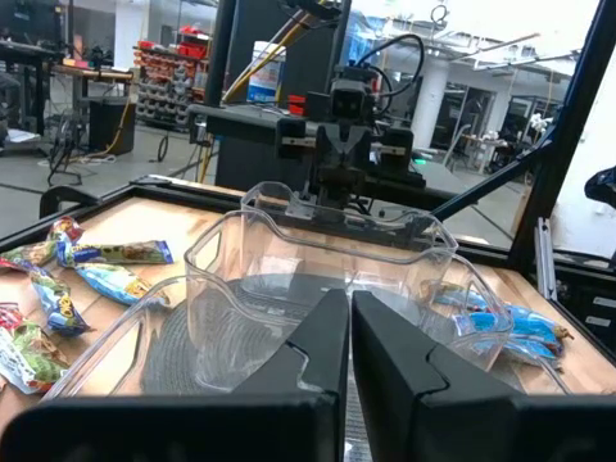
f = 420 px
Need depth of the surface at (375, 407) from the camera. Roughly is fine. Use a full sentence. The z-distance from the camera to the surface at (375, 407) is 3 in.
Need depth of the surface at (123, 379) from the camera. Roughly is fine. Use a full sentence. The z-distance from the camera to the surface at (123, 379) is 12 in.
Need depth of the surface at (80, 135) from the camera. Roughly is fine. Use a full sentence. The z-distance from the camera to the surface at (80, 135) is 134 in.
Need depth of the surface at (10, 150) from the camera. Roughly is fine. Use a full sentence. The z-distance from the camera to the surface at (10, 150) is 126 in.
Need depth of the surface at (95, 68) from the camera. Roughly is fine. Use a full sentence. The z-distance from the camera to the surface at (95, 68) is 135 in.
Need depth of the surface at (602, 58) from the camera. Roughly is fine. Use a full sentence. The z-distance from the camera to the surface at (602, 58) is 25 in.
